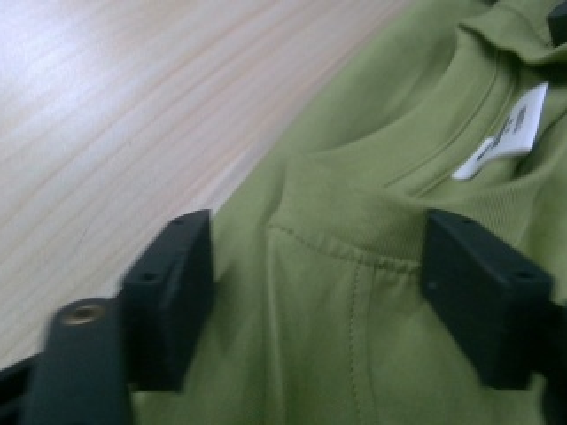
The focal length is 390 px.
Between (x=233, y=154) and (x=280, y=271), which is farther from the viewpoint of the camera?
(x=233, y=154)

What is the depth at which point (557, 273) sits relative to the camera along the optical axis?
0.124 meters

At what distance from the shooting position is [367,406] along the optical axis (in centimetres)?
9.5

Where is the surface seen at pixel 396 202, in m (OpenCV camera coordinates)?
(0.035, -0.003, 0.122)

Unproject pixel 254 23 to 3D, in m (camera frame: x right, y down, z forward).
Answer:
(-0.015, -0.099, 0.200)

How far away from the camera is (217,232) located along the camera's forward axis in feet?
0.418

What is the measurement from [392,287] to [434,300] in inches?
0.86

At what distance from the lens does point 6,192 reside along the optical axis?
0.144m

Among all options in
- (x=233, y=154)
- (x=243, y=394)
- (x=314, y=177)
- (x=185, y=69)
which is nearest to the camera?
(x=243, y=394)

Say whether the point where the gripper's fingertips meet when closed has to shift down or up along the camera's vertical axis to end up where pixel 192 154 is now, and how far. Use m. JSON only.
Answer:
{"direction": "up", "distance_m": 0.031}

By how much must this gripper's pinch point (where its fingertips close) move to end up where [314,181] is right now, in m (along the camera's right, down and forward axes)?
(0.002, -0.018, 0.021)

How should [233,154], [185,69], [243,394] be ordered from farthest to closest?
[185,69] → [233,154] → [243,394]

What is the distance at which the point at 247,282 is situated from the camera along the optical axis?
0.375 ft

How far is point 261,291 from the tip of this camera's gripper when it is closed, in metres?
0.022

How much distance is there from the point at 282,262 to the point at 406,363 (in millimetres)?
44

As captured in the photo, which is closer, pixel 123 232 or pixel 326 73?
pixel 123 232

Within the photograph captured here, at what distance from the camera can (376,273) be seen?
0.117 meters

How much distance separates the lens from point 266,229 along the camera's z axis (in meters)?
0.125

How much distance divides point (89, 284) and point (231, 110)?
0.092 meters

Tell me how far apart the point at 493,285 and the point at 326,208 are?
0.212 feet

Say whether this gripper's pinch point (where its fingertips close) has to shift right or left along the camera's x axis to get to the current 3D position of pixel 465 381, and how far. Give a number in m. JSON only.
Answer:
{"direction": "right", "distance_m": 0.037}

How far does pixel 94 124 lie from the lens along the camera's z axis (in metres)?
0.162

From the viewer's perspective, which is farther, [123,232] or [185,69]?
[185,69]

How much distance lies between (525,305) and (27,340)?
13.7 centimetres

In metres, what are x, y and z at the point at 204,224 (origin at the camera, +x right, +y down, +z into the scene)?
(-0.020, 0.003, 0.095)

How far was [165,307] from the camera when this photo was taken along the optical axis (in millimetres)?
67

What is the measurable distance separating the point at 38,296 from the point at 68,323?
0.265ft
